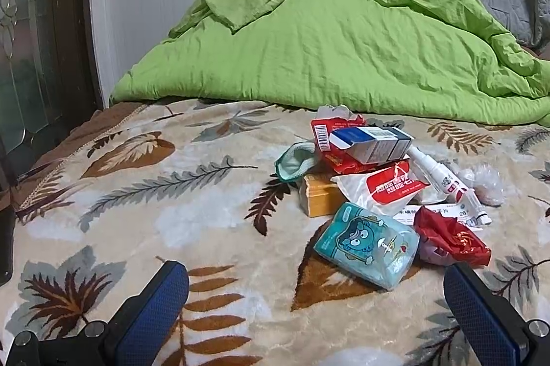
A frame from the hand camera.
would the teal snack packet near x=374, y=246 be more than 20 mm across
Write 1 for yes and 0 for no.
1
What's the camera's distance to the teal snack packet near x=374, y=246, in mm? Digits only.
231
The green quilt near x=393, y=36 and the red wrapper near x=447, y=242: which one is nearer to the camera?
red wrapper
Measure the straight-line distance from the teal snack packet near x=374, y=246 to the green quilt near x=393, y=36. Use mm. Digits only.
626
